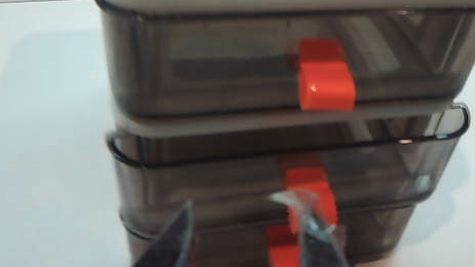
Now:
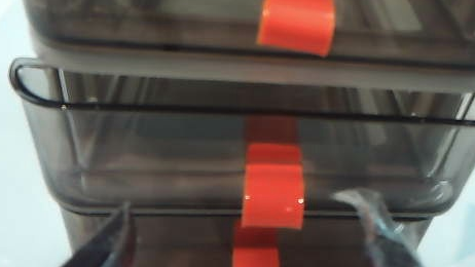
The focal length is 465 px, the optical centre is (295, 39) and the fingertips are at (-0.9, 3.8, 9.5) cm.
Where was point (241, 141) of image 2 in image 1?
[277, 171]
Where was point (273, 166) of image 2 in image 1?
[304, 184]
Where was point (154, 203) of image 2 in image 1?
[210, 224]
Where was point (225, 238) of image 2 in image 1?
[262, 241]
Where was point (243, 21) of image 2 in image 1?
[277, 85]
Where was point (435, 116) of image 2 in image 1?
[416, 133]
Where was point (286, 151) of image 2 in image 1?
[313, 173]
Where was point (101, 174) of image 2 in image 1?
[168, 207]
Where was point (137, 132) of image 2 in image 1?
[196, 173]
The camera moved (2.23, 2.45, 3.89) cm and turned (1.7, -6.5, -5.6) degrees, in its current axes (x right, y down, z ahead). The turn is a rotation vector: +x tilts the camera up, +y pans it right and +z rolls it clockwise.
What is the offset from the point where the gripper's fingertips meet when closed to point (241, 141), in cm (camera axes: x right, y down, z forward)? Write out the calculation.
Match in image 1: (277, 171)
Lens distortion: small
With the camera's turn undone = (277, 171) rotated by (-1.7, 6.5, 5.6) degrees = (316, 186)
Disparity in x = 316 - 241 = 75 px
Pixels from centre = 316 - 295 = 21 px
Depth = (focal length * move right - pixels from centre * move ahead) / disparity = (465 * 2.23 - 21 * 3.89) / 75 = (1036.95 - 81.69) / 75 = 955.26 / 75 = 12.7 cm
Right of the camera = (x - centre x) * depth / focal length = (241 - 295) * 12.7 / 465 = -1.5 cm
Down from the camera = (y - centre y) * depth / focal length = (141 - 39) * 12.7 / 465 = 2.8 cm
From the fingertips = (right, down, depth) - fingertips = (-1.5, 2.8, 12.7) - (-0.9, 3.8, 9.5) = (-0.6, -1.0, 3.2) cm
Would closing now pinch that exact spot? no
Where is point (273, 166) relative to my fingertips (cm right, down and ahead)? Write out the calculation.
Match in image 1: (304, 184)
Lens distortion: small
With the camera's turn undone = (304, 184) rotated by (-1.7, 6.5, 5.6) degrees = (342, 203)
Disparity in x = 342 - 273 = 69 px
Pixels from centre = 342 - 295 = 47 px
Depth = (focal length * move right - pixels from centre * move ahead) / disparity = (465 * 2.23 - 47 * 3.89) / 69 = (1036.95 - 182.83) / 69 = 854.12 / 69 = 12.4 cm
Right of the camera = (x - centre x) * depth / focal length = (273 - 295) * 12.4 / 465 = -0.6 cm
Down from the camera = (y - centre y) * depth / focal length = (166 - 39) * 12.4 / 465 = 3.4 cm
From the fingertips = (right, down, depth) - fingertips = (-0.6, 3.4, 12.4) - (-0.9, 3.8, 9.5) = (0.3, -0.4, 2.9) cm
Would closing now pinch that exact spot? no
